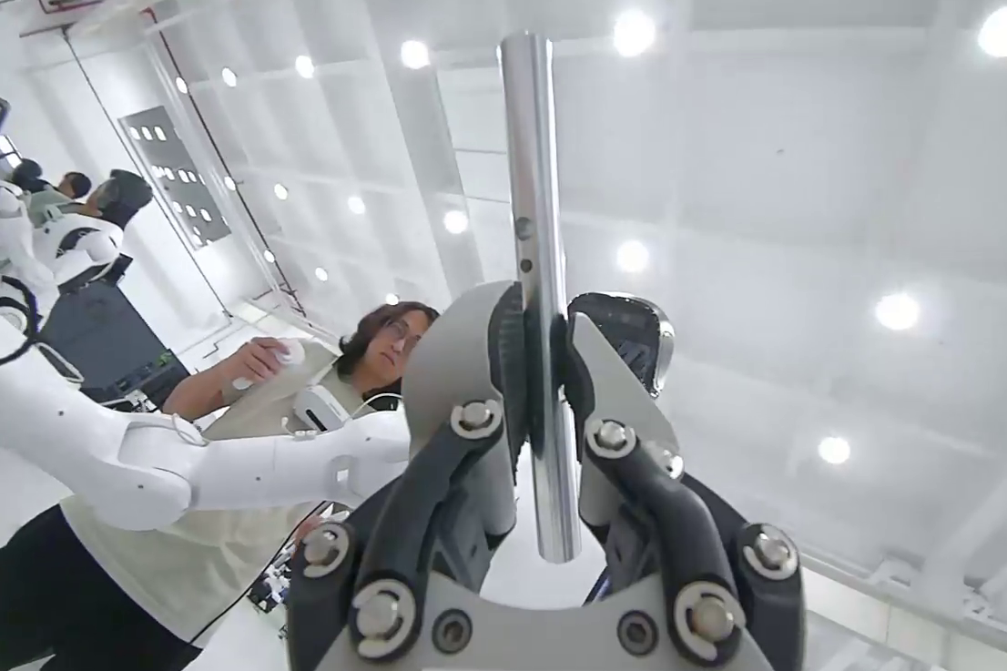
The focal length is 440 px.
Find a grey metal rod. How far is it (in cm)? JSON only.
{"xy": [526, 56], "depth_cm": 11.1}
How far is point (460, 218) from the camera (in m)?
4.686
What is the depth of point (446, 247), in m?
4.976
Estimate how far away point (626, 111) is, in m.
3.291
